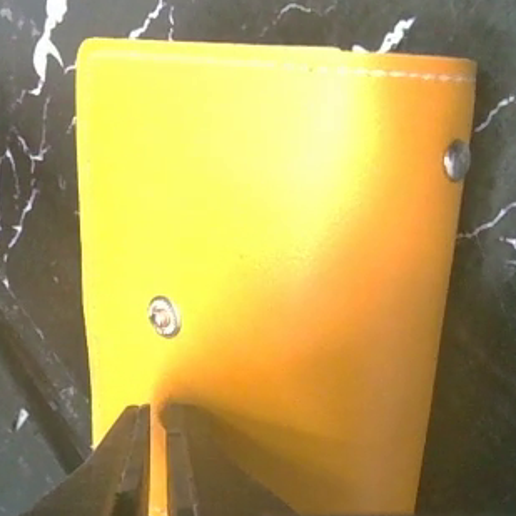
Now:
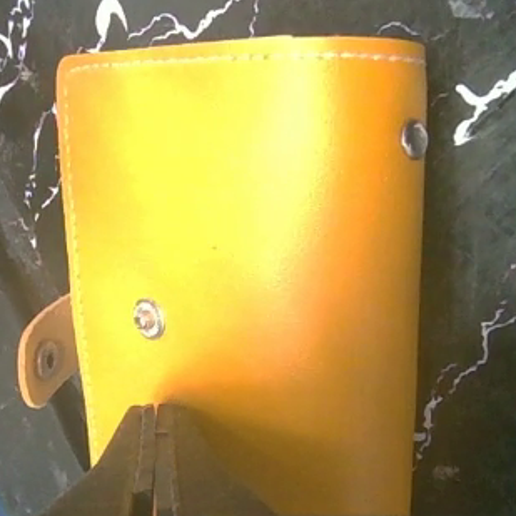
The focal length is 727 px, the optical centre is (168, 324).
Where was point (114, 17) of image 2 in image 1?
[50, 57]
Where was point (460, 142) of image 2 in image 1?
hidden
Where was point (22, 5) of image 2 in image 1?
out of view
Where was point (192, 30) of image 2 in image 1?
hidden
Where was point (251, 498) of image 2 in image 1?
on the gripper
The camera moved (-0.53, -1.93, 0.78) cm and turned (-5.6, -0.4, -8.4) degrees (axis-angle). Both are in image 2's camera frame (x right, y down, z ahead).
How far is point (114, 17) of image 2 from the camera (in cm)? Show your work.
In image 1: (50, 57)
Lens distortion: small
With the camera's turn undone = (50, 57) rotated by (5.6, 0.4, 8.4) degrees = (97, -41)
Parallax in y = -41 - 17 = -58 px
Pixels from centre = -41 - 324 = -365 px
Depth = (focal length * move down - pixels from centre * move ahead) / parallax = (727 * (-1.93) - (-365) * 0.78) / (-58) = (-1403.11 - (-284.7)) / (-58) = -1118.41 / (-58) = 19.3 cm
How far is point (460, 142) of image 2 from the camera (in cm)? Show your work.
In image 1: hidden, so can't triangulate
Depth ~ 12.6 cm
